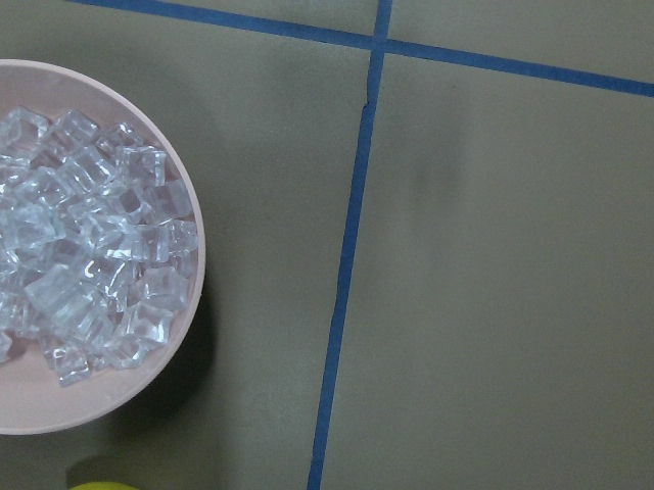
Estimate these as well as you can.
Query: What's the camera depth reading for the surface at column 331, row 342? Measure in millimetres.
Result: 362mm
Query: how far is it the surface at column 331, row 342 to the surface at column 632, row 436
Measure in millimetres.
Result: 256mm
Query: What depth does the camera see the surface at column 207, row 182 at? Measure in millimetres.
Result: 350mm
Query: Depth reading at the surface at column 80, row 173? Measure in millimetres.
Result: 293mm
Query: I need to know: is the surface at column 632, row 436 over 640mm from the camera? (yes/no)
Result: no
